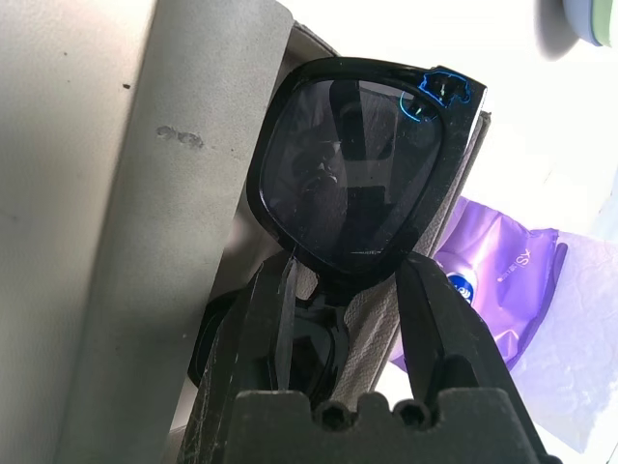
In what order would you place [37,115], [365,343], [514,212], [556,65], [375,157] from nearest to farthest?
[37,115] < [375,157] < [365,343] < [556,65] < [514,212]

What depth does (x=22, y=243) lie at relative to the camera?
0.292ft

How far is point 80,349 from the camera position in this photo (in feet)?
0.35

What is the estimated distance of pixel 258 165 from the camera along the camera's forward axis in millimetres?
109

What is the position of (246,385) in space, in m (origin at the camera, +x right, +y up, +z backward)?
(-0.011, -0.030, -0.073)

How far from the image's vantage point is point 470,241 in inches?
8.64

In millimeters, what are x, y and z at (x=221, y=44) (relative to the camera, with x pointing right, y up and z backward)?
(-18, 39, -81)

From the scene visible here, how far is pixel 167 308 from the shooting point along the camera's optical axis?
0.10 m

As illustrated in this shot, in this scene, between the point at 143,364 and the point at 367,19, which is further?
the point at 367,19

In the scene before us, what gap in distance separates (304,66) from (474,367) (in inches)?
3.25

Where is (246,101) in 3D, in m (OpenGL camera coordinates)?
(-0.013, 0.029, -0.087)

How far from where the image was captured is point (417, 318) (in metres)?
0.10

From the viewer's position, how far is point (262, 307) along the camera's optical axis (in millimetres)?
92

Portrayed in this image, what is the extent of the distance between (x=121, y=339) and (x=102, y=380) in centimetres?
1.5

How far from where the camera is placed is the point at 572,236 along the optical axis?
0.23 metres

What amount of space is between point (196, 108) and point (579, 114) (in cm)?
47.0

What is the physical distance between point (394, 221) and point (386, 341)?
1.85 inches

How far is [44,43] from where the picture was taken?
78 mm

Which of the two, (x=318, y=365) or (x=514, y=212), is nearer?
(x=318, y=365)

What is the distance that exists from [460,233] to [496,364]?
0.522 ft

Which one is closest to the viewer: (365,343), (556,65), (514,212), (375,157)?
(375,157)

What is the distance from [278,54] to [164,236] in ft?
0.16

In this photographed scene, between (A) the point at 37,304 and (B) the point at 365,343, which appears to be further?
(B) the point at 365,343
